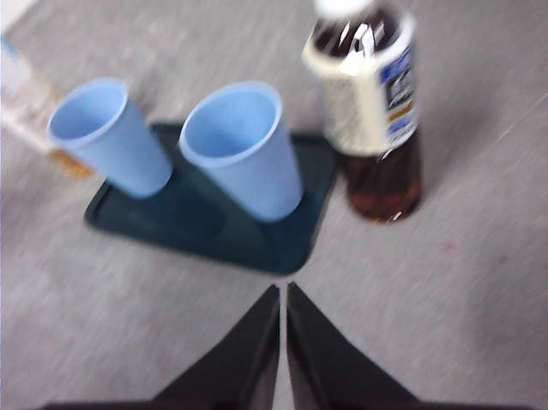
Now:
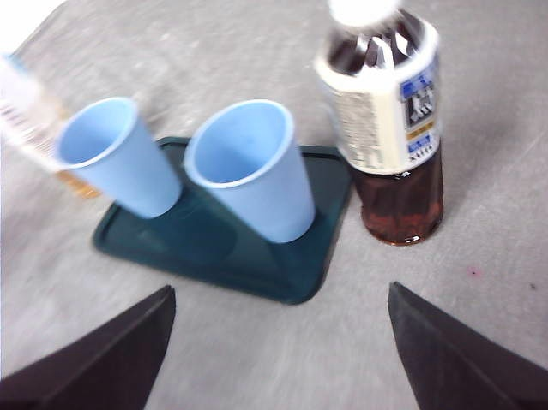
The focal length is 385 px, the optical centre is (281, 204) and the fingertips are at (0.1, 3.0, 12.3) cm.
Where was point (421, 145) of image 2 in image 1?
[400, 128]
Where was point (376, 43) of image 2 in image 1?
[358, 30]
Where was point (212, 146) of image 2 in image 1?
[204, 127]
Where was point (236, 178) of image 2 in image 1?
[228, 156]
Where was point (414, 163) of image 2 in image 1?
[394, 143]
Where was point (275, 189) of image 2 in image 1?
[265, 168]
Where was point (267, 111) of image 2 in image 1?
[257, 93]
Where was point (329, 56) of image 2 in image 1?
[316, 42]
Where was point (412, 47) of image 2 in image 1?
[392, 34]
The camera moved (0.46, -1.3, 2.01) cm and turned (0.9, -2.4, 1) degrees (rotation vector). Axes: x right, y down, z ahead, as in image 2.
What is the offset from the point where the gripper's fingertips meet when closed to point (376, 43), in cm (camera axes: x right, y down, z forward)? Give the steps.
Same point in image 1: (358, 30)
Lens distortion: small
Corrected for the turn = (358, 30) rotated by (-0.9, 2.4, -1) degrees = (371, 34)
Parallax in y = 34 - 43 = -9 px, too small to triangulate
Depth by eye ≈ 18.5 cm
Right of the camera = (x - centre x) · depth / focal length = (376 - 281) · 18.5 / 385 = 4.6 cm
Down from the camera = (y - centre y) · depth / focal length = (43 - 204) · 18.5 / 385 = -7.7 cm
From the fingertips = (right, down, depth) - fingertips = (4.6, -7.7, 18.5) - (0.1, 3.0, 12.3) = (4.5, -10.7, 6.2) cm
Between the fingers? no
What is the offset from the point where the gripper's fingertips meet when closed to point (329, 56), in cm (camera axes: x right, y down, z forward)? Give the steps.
Same point in image 1: (316, 42)
Lens distortion: small
Corrected for the turn = (316, 42) rotated by (-0.9, 2.4, -1) degrees = (329, 48)
Parallax in y = 48 - 56 = -8 px, too small to triangulate
Depth by eye ≈ 19.9 cm
Right of the camera = (x - centre x) · depth / focal length = (329 - 281) · 19.9 / 385 = 2.5 cm
Down from the camera = (y - centre y) · depth / focal length = (56 - 204) · 19.9 / 385 = -7.6 cm
From the fingertips = (right, down, depth) - fingertips = (2.5, -7.6, 19.9) - (0.1, 3.0, 12.3) = (2.4, -10.6, 7.6) cm
Between the fingers? no
